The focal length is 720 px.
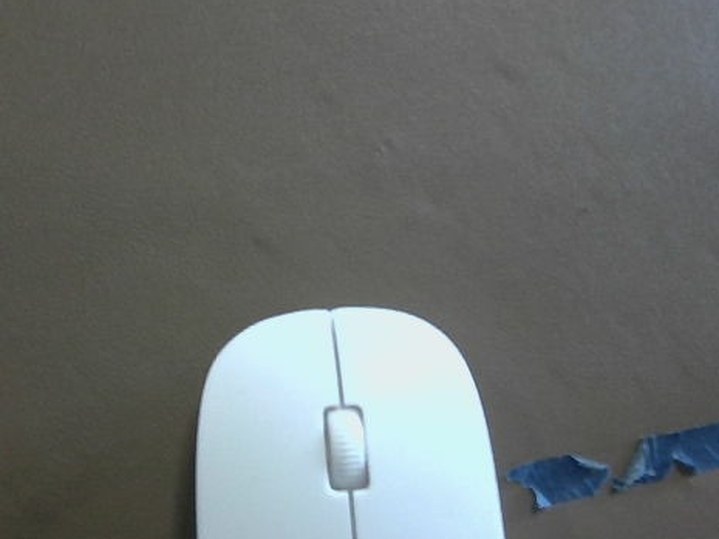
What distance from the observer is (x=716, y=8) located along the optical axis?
0.17 meters

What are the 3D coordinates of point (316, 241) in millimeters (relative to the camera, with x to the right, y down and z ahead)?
(-9, -6, 154)

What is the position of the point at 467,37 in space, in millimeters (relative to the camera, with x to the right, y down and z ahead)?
(24, -51, 163)

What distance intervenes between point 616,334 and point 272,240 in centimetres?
7.7

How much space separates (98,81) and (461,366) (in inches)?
3.79

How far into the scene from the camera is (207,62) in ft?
0.51

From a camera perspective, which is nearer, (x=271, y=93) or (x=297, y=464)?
(x=297, y=464)

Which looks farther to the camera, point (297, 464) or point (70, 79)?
point (70, 79)

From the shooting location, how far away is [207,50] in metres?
0.16

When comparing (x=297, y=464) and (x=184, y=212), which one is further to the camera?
(x=184, y=212)

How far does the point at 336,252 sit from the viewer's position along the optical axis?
0.15 m

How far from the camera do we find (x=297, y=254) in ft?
0.50

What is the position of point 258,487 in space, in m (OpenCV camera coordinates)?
(-0.018, 0.039, 0.127)

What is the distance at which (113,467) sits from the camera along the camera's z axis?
0.471ft

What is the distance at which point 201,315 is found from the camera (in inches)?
5.87

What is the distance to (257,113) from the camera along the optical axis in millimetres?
155

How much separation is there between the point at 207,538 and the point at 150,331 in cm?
4.5

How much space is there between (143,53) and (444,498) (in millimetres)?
110

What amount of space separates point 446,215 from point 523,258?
0.063ft

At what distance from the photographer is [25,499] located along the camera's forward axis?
0.14 metres

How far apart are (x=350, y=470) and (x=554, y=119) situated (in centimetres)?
8.9
